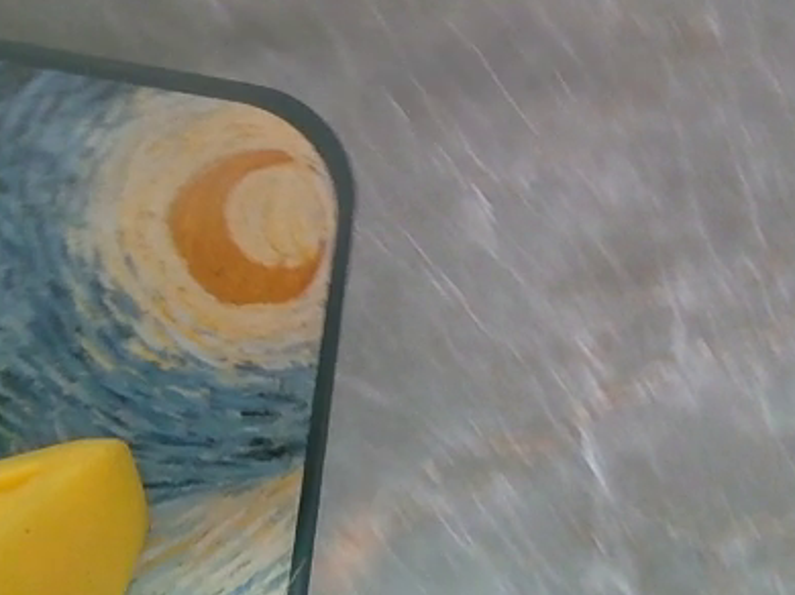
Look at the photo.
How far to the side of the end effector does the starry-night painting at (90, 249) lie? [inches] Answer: Left by 3.2 in.
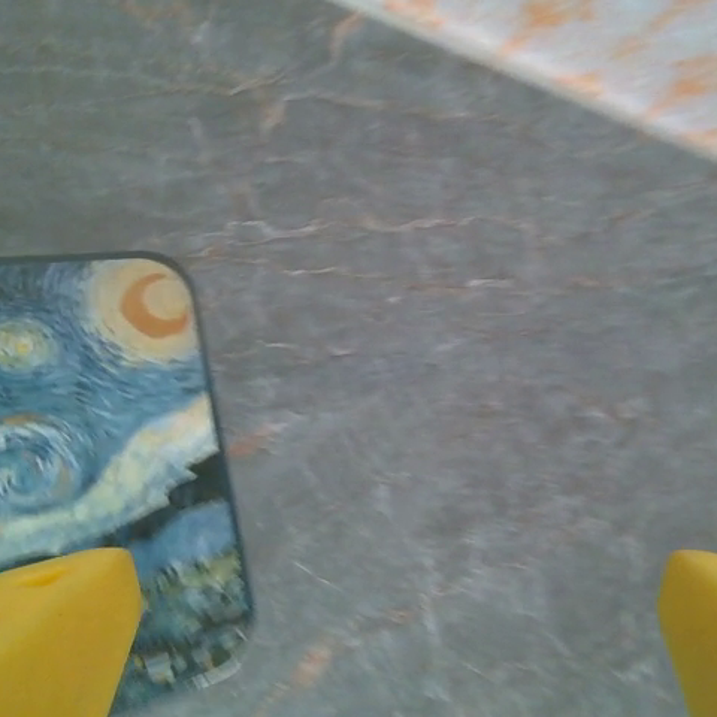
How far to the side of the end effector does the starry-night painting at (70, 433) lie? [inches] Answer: Left by 3.6 in.
